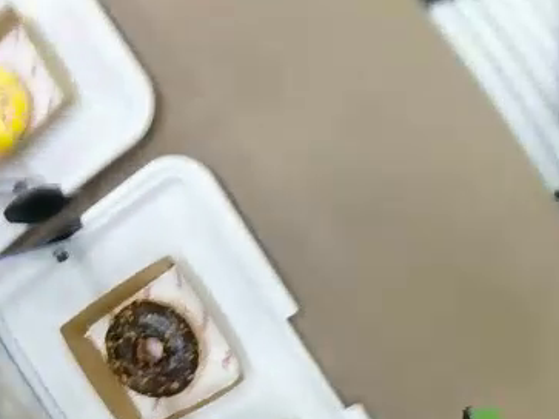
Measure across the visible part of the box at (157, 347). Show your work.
Actual span ≈ 13.4 cm
Edge pixels: (94, 388), (217, 310)
Span in pixels = √((217 - 94)² + (388 - 310)²) = 146 px
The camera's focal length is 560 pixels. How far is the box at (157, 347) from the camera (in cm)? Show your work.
Depth = focal length · actual span / span in pixels = 560 · 13.4 / 146 = 51.4 cm
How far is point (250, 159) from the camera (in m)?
0.474
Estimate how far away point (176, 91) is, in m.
0.471
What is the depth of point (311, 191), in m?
0.475
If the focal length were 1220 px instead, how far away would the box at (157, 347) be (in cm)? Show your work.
Depth = focal length · actual span / span in pixels = 1220 · 13.4 / 146 = 112.0 cm
